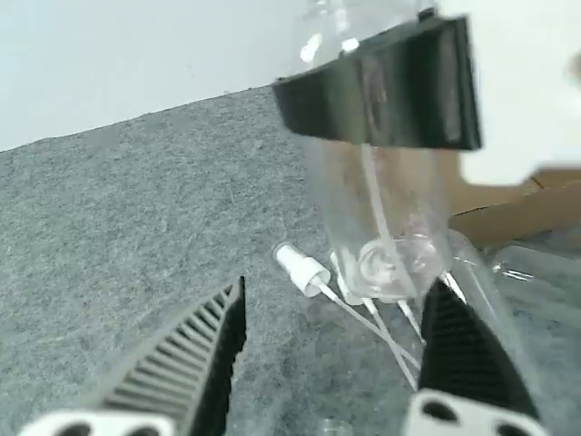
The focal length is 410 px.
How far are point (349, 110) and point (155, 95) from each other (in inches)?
15.68

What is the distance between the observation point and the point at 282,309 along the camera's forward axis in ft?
0.844

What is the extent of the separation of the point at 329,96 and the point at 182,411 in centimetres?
8.2

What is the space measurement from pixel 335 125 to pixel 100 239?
24.9 cm

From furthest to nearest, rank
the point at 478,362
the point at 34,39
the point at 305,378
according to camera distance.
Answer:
the point at 34,39 > the point at 305,378 > the point at 478,362

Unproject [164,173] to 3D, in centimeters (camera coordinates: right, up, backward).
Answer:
(-10.6, 4.1, -34.9)

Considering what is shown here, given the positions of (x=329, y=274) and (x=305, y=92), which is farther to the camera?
(x=329, y=274)

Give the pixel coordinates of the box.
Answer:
(531,212)

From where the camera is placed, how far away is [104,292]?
10.81 inches

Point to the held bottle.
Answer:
(381,209)

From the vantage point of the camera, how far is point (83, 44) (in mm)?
394

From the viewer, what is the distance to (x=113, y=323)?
0.260 meters

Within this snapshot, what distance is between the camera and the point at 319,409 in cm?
21.9

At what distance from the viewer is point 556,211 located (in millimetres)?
273

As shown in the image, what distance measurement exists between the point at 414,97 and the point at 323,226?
0.657 ft

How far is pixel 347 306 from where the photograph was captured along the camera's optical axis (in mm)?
254

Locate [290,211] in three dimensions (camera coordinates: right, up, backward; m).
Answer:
(0.001, 0.007, -0.305)

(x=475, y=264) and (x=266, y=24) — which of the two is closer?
(x=475, y=264)

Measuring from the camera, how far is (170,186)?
1.098 feet
